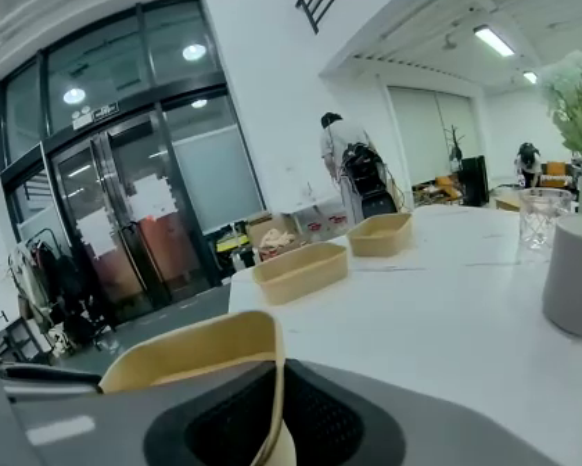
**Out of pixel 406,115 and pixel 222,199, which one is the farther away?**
pixel 406,115

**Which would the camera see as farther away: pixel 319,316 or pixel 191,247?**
pixel 191,247

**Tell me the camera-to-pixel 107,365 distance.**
4.5ft

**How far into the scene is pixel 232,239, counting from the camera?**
8.3ft

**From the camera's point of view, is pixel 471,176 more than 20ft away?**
no

